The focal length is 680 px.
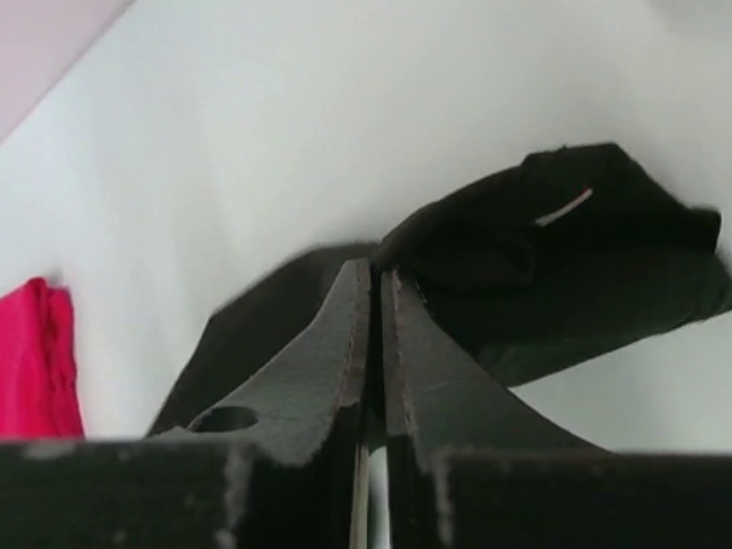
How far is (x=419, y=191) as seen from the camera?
43.2 centimetres

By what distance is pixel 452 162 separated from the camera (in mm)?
421

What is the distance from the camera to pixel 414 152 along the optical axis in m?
0.438

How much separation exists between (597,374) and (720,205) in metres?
0.104

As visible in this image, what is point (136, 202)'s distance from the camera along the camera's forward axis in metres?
0.596

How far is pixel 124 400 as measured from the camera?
57.8 centimetres

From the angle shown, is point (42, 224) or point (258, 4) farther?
point (42, 224)

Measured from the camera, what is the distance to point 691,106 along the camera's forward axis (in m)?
0.346

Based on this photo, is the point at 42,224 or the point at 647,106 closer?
the point at 647,106

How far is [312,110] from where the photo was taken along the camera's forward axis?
491 millimetres

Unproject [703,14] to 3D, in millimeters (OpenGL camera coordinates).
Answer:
(175, 135, -349)

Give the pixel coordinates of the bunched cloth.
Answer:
(578, 257)

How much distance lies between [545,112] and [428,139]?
7.6 cm

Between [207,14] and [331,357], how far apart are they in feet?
1.758

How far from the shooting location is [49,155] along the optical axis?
0.687m

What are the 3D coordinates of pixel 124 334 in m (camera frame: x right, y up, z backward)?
(-0.208, -0.052, -0.587)

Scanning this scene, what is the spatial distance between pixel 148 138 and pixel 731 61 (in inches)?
17.86

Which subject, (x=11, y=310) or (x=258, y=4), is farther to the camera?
(x=11, y=310)
